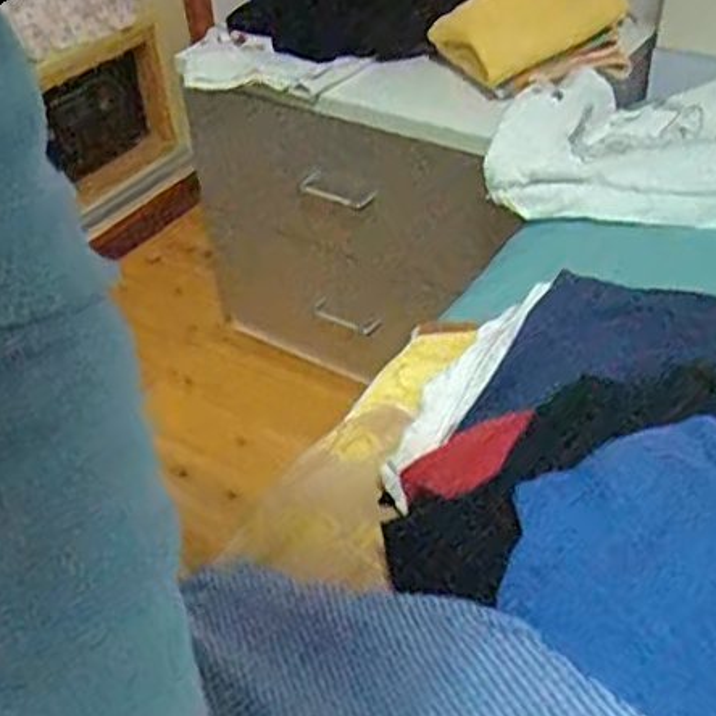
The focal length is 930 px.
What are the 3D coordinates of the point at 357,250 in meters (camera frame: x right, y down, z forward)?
(-0.001, -0.147, 1.260)

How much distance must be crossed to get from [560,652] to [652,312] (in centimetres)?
32.5

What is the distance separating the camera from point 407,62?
120.3 cm

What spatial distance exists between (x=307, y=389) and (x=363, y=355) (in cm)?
19.9

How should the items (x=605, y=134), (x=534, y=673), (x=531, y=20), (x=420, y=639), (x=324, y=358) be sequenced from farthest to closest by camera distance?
(x=324, y=358), (x=531, y=20), (x=605, y=134), (x=420, y=639), (x=534, y=673)

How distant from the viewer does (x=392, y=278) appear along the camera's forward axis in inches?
48.19

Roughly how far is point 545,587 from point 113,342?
0.269m

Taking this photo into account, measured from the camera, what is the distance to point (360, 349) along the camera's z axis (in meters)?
1.310

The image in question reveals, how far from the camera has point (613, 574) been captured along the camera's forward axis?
0.474m

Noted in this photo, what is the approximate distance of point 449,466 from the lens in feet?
1.939

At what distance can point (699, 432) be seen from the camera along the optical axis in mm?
496

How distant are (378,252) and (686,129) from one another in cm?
41.9

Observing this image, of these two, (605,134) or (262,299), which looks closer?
(605,134)

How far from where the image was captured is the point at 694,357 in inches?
26.19

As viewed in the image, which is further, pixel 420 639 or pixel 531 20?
pixel 531 20

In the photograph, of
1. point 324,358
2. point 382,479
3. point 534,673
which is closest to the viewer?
point 534,673

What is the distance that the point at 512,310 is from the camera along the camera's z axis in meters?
0.772

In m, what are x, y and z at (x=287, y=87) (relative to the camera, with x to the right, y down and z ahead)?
(-0.086, -0.330, 1.122)

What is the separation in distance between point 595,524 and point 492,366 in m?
0.208

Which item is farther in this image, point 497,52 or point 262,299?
point 262,299

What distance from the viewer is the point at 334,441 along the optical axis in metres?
0.716

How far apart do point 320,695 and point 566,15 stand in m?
0.876

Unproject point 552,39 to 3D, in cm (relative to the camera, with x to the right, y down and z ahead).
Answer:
(23.5, -38.6, 110.3)
